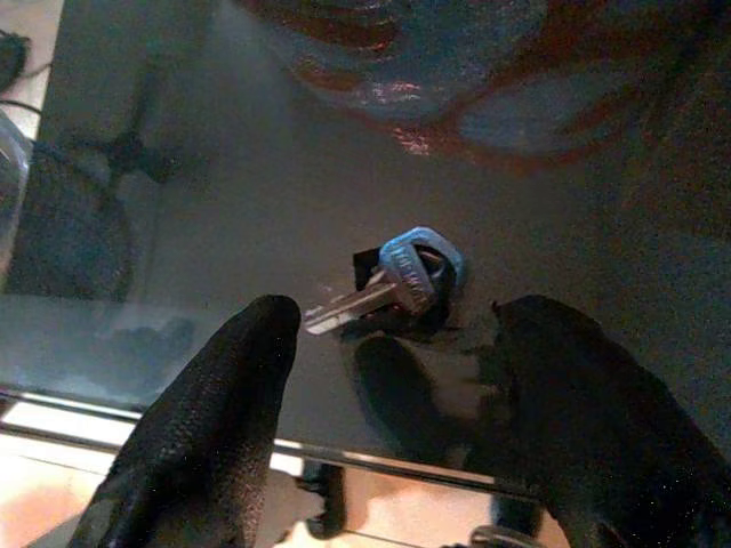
What distance separates the spot at column 251, row 456 from the camera (m)?
Answer: 0.07 m from the camera.
Length of the straight line joining the keys at column 394, row 279 and the spot at column 585, row 252 (m)?
Answer: approx 0.06 m
How far is the spot at column 251, row 456 from the spot at column 161, row 193 (m)?
Answer: Approximately 0.15 m.
Estimate how far from the lens the keys at column 394, row 279 is. (Unit: m)
Answer: Estimated at 0.13 m.
Who's closer to the camera, the spot at column 470, row 400 or the spot at column 161, row 193?
Answer: The spot at column 470, row 400 is the nearer one.
what is the distance from camera to the spot at column 585, row 252 minus the distance to the spot at column 271, row 362
(Unit: m)
Answer: Approximately 0.06 m.
Range to the spot at column 426, row 300 (m)?
Answer: About 0.12 m.
is the spot at column 651, row 410 further away than 0.04 m from cam
Reply YES or NO.
Answer: YES.
